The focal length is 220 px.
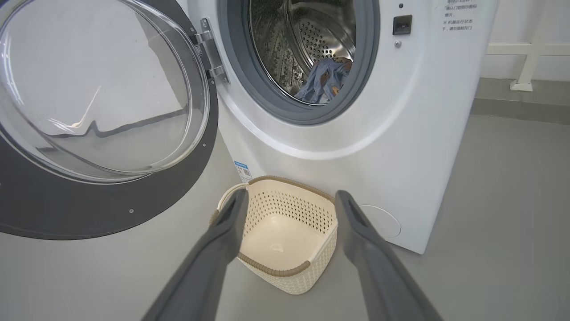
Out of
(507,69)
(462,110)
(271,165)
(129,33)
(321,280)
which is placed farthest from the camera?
(507,69)

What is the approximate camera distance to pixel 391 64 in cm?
30.2

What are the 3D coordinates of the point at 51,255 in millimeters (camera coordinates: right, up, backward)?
(-763, -311, -669)

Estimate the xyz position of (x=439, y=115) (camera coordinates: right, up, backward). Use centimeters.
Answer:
(20.7, 6.0, -28.6)

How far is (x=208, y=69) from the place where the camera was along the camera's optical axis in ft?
1.61

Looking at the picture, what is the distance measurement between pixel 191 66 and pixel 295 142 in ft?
0.92

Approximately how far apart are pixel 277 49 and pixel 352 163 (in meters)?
0.43

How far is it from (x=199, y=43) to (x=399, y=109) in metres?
0.42

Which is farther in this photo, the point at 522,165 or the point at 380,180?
the point at 522,165

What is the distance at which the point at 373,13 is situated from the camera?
0.918 ft

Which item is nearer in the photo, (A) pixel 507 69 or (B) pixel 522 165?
(B) pixel 522 165

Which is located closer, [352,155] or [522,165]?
[352,155]

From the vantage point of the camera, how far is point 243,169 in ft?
2.33

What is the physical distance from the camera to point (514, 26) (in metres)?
0.73

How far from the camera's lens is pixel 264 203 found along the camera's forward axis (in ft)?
2.08

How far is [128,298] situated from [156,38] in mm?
593

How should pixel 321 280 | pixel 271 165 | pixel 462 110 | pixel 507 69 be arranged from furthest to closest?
pixel 507 69 → pixel 271 165 → pixel 321 280 → pixel 462 110

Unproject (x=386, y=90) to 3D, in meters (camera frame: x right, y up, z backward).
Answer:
(0.154, 0.105, -0.326)

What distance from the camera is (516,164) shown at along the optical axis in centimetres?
63.2

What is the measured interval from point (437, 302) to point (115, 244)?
87.1 centimetres

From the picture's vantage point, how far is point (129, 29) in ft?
1.22

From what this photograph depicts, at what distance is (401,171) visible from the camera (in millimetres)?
369

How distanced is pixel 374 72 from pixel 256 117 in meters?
0.30
